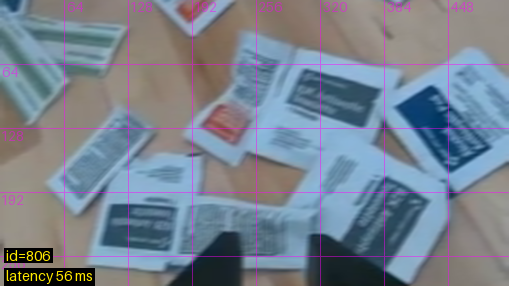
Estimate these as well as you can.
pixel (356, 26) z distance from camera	25.1 cm
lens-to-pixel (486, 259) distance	18.7 cm
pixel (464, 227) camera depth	19.4 cm
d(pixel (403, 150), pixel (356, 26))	6.9 cm
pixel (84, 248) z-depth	23.8 cm
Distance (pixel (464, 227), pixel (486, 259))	1.3 cm
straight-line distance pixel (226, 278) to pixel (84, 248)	17.5 cm
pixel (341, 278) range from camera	8.3 cm
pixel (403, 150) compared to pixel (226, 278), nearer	pixel (226, 278)
